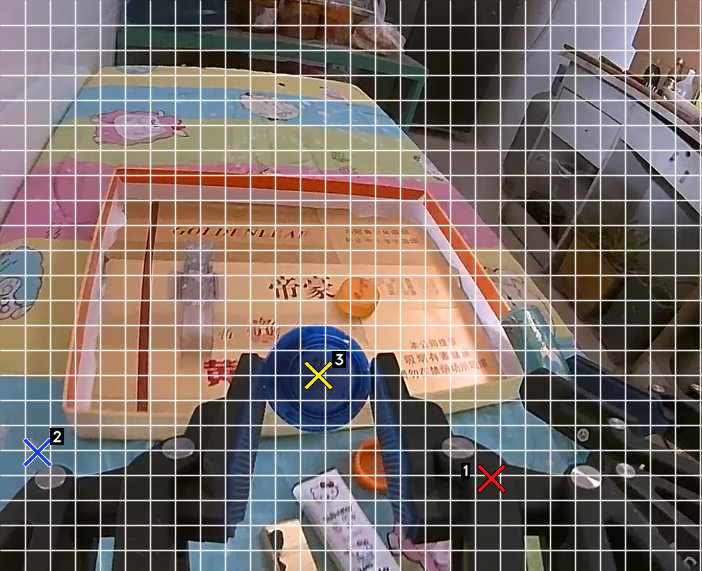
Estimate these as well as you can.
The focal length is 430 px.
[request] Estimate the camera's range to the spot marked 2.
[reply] 16.8 cm.
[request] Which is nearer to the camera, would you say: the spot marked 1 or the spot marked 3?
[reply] The spot marked 1.
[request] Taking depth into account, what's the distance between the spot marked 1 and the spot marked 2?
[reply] 21.8 cm.
